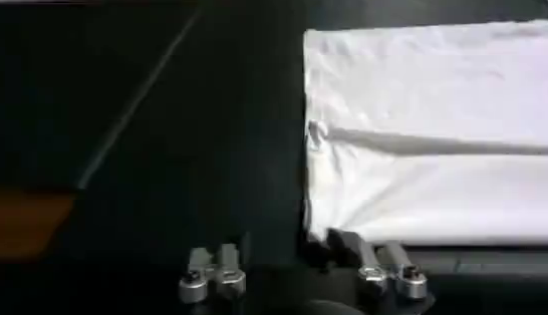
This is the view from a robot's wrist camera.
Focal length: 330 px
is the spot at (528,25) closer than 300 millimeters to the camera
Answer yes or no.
no
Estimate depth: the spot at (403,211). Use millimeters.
The camera is 257 millimeters from the spot at (403,211).
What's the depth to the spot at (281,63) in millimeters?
It's 450 millimeters away.
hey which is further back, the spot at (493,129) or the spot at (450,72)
The farther one is the spot at (450,72).
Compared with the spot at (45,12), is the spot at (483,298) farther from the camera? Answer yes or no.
no
